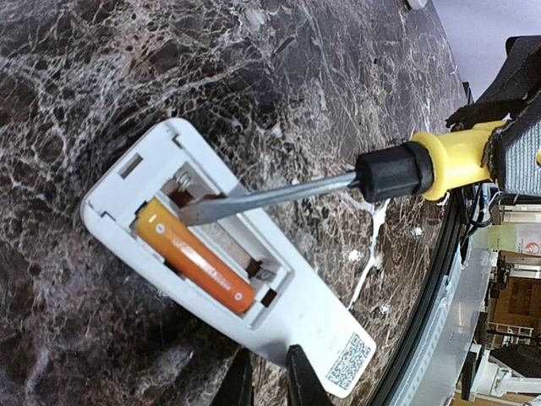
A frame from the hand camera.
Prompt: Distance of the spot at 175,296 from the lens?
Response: 6.7 cm

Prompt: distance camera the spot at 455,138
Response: 6.6 cm

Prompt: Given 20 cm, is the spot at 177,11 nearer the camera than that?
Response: yes

